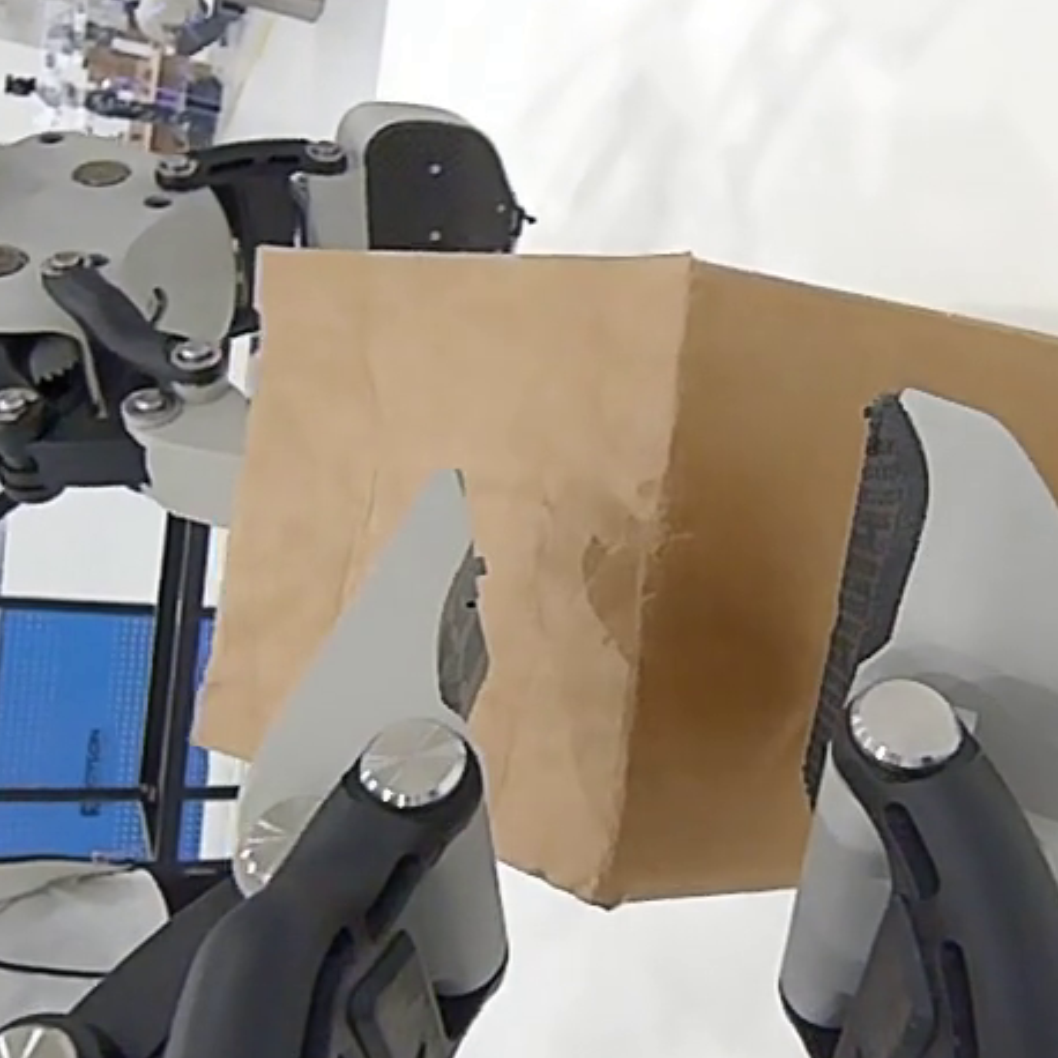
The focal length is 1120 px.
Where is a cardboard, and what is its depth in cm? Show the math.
Pixel: (657, 433)
Opposite edges: (610, 903), (709, 266)
Apparent size = √((709 - 610)² + (903 - 266)²) = 645 px
True size ≈ 7.6 cm
Distance = focal length × true size / apparent size = 1120 × 7.6 / 645 = 13.2 cm
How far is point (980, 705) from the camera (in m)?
0.094
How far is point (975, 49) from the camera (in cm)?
21.4
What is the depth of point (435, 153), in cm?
26.8
